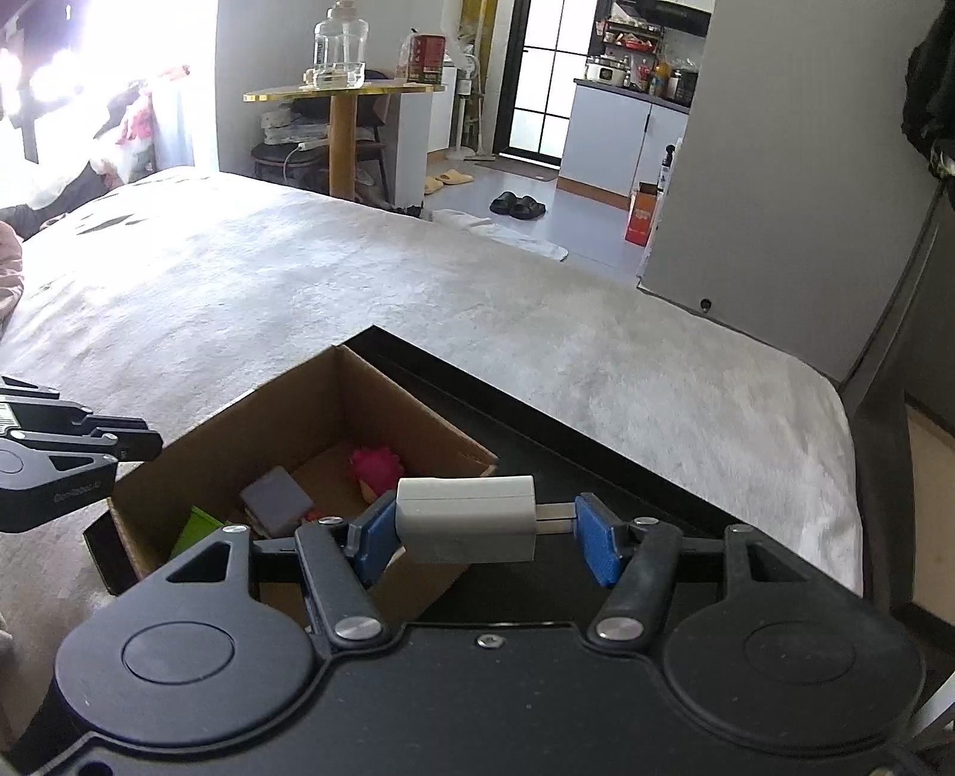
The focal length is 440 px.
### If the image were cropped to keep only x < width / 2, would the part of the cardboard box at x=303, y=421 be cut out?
no

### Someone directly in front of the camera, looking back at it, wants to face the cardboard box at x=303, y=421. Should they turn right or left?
right

